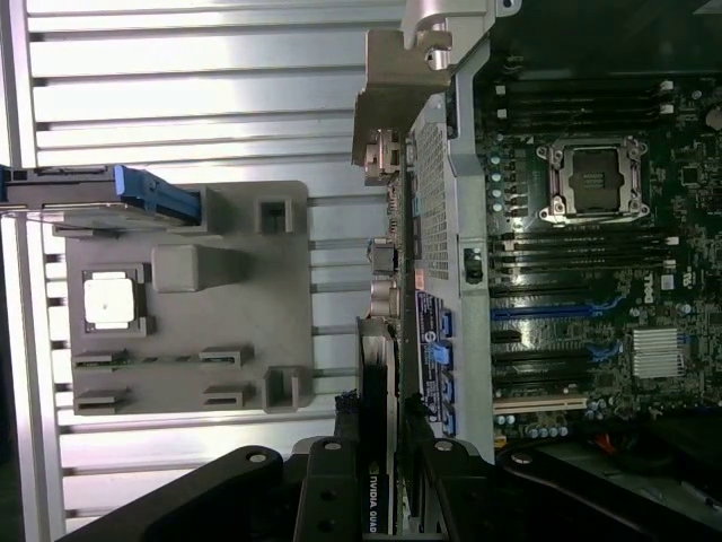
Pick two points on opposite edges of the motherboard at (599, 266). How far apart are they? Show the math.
Physical span ≈ 30.4 cm
Endpoints: (599, 81), (599, 421)
Span in the image = 421 - 81 = 340 px
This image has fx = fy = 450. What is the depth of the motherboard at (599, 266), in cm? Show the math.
Depth = focal length * physical span / span in the image = 450 * 30.4 / 340 = 40.2 cm
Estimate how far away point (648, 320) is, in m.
0.403
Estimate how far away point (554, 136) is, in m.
0.394
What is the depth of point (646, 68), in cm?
38.1
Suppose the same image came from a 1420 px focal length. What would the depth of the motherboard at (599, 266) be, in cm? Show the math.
Depth = focal length * physical span / span in the image = 1420 * 30.4 / 340 = 127.0 cm
